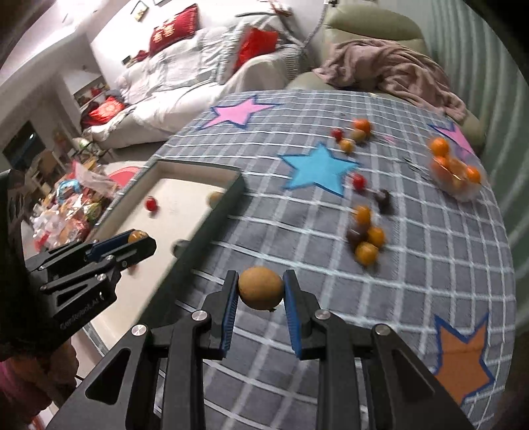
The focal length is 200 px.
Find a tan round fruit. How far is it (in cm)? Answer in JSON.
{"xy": [261, 288], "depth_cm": 10.3}
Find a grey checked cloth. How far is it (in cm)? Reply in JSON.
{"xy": [274, 227], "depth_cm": 24.1}
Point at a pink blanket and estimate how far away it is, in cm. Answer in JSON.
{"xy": [360, 66], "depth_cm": 58.2}
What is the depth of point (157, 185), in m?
0.35
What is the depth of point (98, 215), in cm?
57.3
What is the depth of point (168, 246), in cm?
25.4
